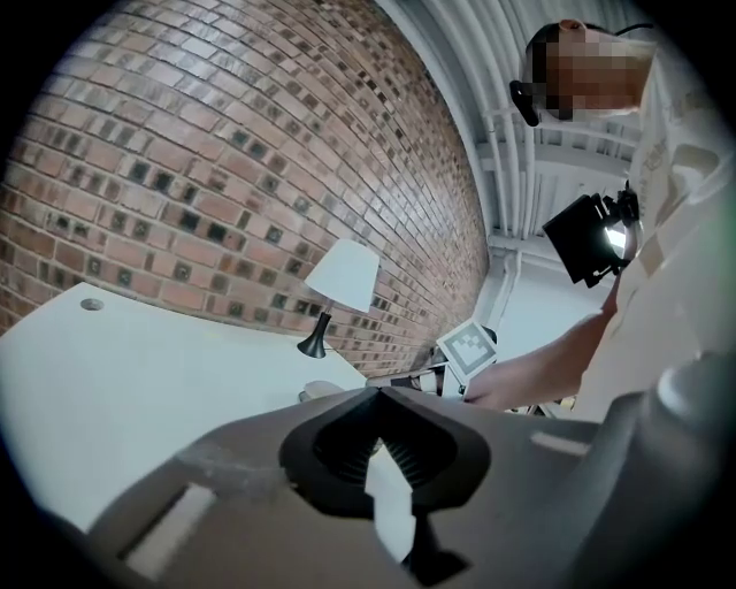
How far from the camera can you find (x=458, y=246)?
1362 mm

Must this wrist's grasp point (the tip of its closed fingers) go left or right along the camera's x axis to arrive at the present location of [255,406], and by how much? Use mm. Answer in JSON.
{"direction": "left", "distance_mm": 199}

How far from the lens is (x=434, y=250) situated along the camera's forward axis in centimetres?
108.6

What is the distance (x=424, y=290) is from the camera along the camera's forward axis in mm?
1155

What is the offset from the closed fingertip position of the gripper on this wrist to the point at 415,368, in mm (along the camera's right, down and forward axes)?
(396, 606, 1389)

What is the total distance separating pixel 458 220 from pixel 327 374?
4.572 ft

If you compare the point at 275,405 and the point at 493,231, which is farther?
the point at 493,231

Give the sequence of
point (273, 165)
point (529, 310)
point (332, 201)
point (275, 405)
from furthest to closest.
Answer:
point (529, 310), point (332, 201), point (273, 165), point (275, 405)

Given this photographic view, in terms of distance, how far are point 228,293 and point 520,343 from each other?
2.93 m

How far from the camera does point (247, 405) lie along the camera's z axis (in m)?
0.22

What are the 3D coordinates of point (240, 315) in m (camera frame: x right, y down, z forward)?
(-0.382, 0.055, 0.437)

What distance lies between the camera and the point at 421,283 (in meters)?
1.09

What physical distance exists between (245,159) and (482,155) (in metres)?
1.94

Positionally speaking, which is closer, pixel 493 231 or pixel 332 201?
pixel 332 201

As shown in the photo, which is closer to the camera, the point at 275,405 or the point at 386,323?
the point at 275,405

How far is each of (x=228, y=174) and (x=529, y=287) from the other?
314.4cm

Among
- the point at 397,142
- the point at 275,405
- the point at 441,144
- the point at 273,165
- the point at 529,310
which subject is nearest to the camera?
the point at 275,405

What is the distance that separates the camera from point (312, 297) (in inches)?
23.33

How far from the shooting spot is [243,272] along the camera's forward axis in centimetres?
41.4

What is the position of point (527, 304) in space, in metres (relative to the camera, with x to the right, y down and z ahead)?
(2.201, 0.105, 1.973)

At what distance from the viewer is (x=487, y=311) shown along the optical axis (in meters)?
2.44

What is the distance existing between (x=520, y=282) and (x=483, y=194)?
1461 mm

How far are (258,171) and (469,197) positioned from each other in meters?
1.58

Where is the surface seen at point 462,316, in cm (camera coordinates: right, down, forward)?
(120.7, 26.6, 213.7)

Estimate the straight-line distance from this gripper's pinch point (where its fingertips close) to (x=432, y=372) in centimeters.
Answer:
13.5

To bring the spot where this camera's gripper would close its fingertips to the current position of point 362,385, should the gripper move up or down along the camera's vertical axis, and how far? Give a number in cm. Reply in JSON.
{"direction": "down", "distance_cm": 20.1}

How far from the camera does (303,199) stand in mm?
465
